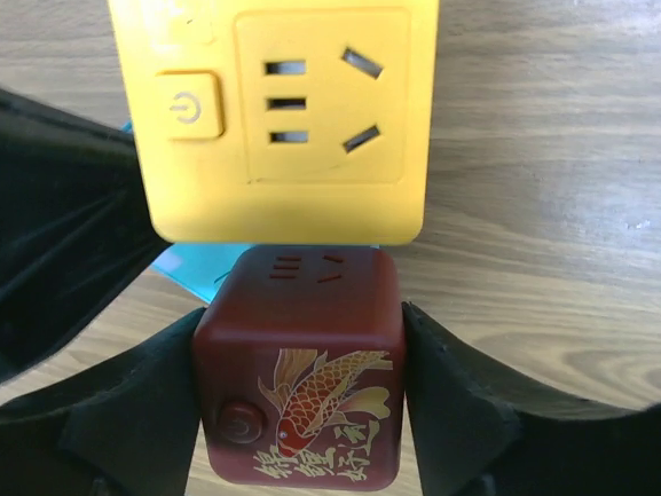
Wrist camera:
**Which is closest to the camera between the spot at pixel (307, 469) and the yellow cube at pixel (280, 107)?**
the yellow cube at pixel (280, 107)

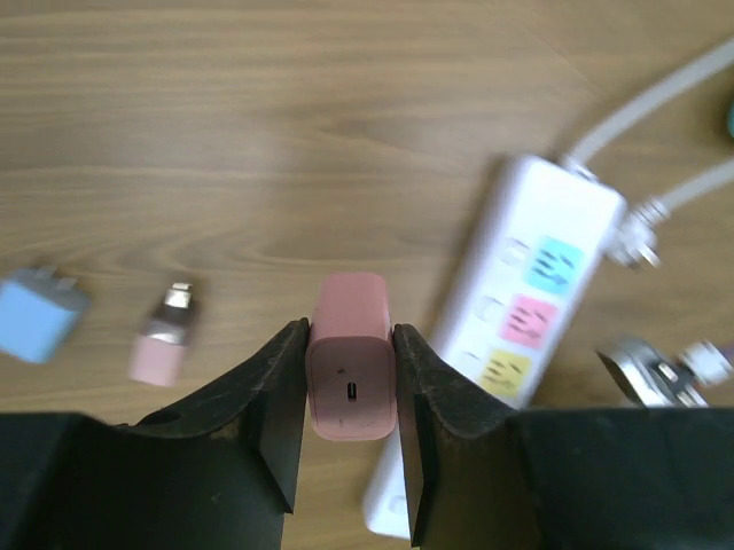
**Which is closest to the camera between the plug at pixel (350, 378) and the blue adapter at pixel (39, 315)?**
the plug

